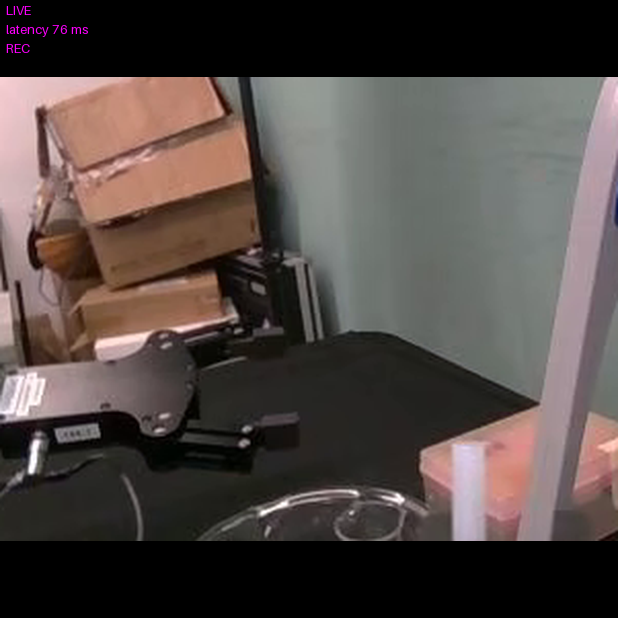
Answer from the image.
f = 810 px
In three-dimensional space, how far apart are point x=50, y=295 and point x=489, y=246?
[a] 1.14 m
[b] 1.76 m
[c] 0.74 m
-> b
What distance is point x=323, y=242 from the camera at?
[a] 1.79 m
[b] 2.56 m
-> a
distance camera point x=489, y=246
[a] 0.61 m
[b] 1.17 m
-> b
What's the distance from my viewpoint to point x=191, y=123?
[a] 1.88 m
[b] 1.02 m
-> a
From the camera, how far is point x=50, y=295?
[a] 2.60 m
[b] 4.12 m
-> a
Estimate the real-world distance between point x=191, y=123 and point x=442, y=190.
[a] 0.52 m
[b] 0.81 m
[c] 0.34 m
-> b
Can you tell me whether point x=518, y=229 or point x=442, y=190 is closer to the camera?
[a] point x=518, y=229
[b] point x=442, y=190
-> a
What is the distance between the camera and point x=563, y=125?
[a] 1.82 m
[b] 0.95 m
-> b
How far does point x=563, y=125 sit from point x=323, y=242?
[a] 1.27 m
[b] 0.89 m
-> b
